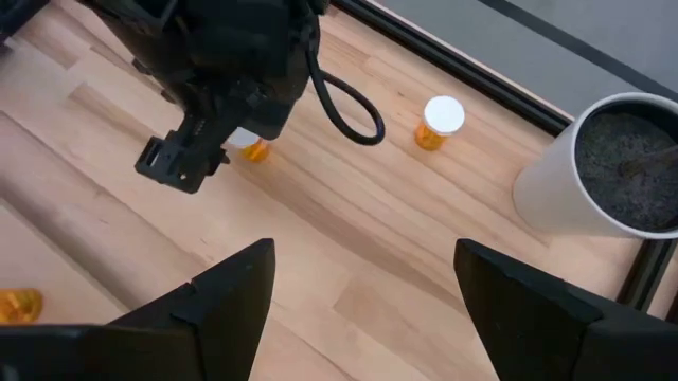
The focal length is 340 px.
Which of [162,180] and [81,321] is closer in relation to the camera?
[162,180]

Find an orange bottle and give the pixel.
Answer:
(251, 147)

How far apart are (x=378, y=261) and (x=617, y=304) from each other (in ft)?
1.143

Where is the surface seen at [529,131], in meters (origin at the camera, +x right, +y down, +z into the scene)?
(0.253, -0.080, 0.449)

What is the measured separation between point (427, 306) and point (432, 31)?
54.55 inches

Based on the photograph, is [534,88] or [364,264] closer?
[364,264]

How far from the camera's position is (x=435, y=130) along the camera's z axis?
14.92 inches

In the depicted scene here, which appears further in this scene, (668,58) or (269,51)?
(668,58)

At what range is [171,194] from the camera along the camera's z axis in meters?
0.426

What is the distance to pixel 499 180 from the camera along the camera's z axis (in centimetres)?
43.3

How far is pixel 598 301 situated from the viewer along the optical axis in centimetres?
6.6

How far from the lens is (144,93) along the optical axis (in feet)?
1.505

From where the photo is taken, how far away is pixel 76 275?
35.9 cm

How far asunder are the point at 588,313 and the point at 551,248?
16.32 inches

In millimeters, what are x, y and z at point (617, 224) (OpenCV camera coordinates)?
(228, 26, 277)

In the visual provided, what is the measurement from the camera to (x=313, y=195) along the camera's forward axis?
42.6cm

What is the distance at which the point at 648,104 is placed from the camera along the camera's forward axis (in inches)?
12.16

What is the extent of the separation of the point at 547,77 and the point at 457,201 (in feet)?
4.327
